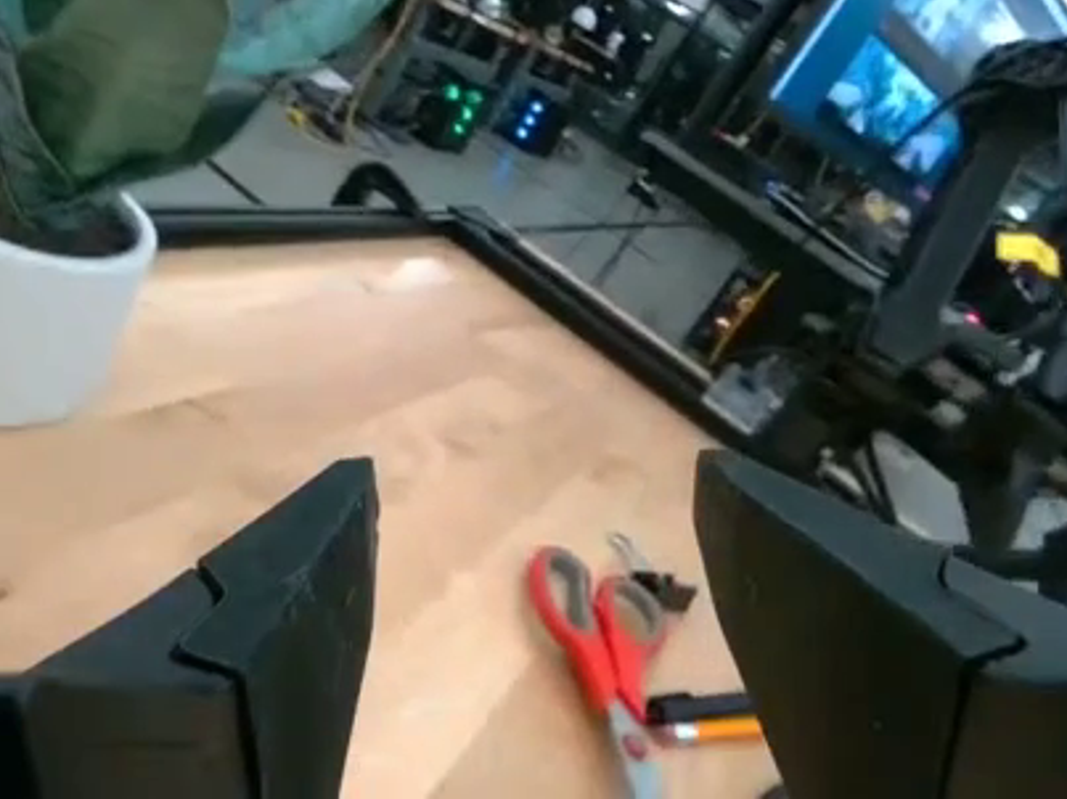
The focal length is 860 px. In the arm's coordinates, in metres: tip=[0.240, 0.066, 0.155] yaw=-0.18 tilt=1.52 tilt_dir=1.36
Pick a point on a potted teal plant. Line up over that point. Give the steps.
Potted teal plant: pixel (33, 138)
Going straight down, the gripper lands: below the picture
Error right in the picture: about -0.130 m
Error up in the picture: about 0.184 m
Picture right, in the arm's axes = (cos(yaw), sin(yaw)) = (cos(-0.18), sin(-0.18)) = (0.984, -0.179)
Picture up, in the arm's axes = (-sin(yaw), cos(yaw)) = (0.179, 0.984)
Move = error right * picture right + error up * picture up = -0.130 * (0.984, -0.179) + 0.184 * (0.179, 0.984) = (-0.095, 0.204) m
Target = tip + move = (0.240, 0.066) + (-0.095, 0.204) = (0.145, 0.270) m
Distance to move = sqrt((-0.095)^2 + 0.204^2) = 0.225 m
Lined up before moving (within 0.02 m)? 0.225 >= 0.02, so no
